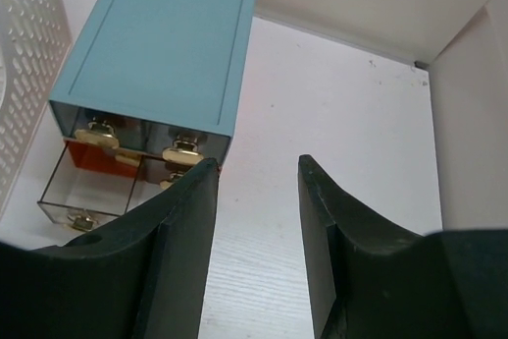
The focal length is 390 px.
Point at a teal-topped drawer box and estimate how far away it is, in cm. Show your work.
Position in the image: (148, 84)
Opposite edges: (78, 37), (242, 74)
Apparent span = sqrt((242 - 78)^2 + (74 - 37)^2) = 168 px
Physical span ≈ 15.9 cm
Distance = focal length * physical span / apparent span = 390 * 15.9 / 168 = 36.9 cm
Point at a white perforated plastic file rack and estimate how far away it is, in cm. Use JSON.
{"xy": [13, 39], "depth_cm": 37.8}
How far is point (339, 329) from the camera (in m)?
0.07
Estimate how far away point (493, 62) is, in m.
0.54
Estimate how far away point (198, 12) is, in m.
0.42
